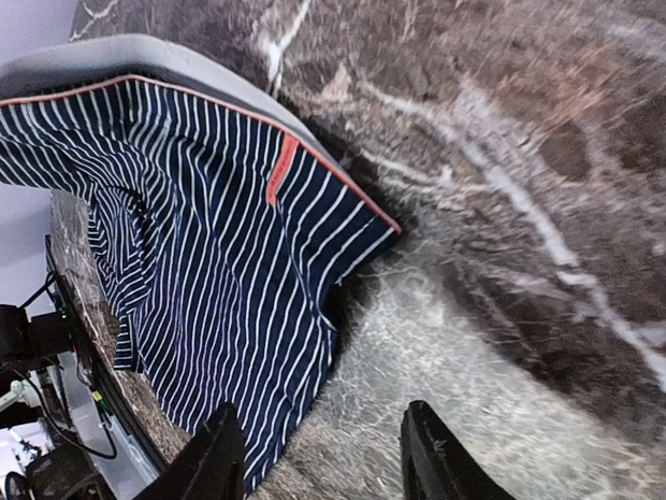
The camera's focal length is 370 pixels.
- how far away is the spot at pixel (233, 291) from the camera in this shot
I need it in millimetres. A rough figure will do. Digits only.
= 177
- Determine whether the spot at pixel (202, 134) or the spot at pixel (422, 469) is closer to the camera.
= spot at pixel (422, 469)
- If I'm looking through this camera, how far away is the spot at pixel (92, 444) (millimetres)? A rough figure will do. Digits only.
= 583
